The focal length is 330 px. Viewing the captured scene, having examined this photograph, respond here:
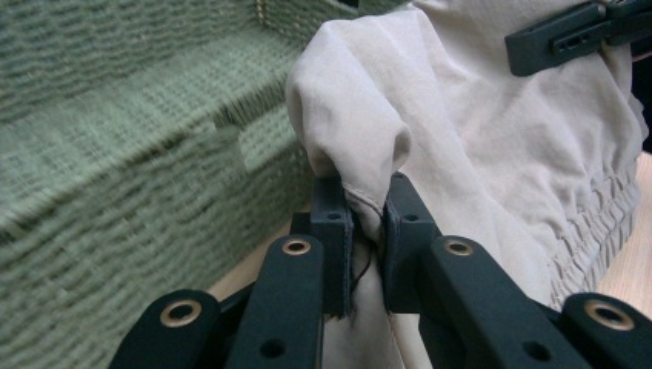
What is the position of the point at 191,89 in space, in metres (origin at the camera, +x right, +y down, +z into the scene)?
(-0.142, -0.100, 0.352)

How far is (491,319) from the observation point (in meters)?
0.053

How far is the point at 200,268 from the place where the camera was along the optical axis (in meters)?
0.200

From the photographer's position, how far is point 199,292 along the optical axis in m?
0.065

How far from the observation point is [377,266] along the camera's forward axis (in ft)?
0.293

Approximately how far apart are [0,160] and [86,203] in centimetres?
23.2

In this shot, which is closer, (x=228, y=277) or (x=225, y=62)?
(x=228, y=277)

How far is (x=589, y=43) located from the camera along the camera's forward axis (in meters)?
0.172

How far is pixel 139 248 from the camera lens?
157 millimetres

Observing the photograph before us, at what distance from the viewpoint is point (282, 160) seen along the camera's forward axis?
0.214 m

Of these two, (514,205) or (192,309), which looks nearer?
(192,309)

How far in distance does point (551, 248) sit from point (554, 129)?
0.228ft

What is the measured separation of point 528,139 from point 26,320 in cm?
25.4

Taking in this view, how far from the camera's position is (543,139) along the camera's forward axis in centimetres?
18.9

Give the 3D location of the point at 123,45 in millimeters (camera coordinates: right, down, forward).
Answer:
(-207, -143, 338)

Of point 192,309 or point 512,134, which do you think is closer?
point 192,309

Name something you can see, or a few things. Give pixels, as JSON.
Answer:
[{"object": "basket", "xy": [116, 154]}]

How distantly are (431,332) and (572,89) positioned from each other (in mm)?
191
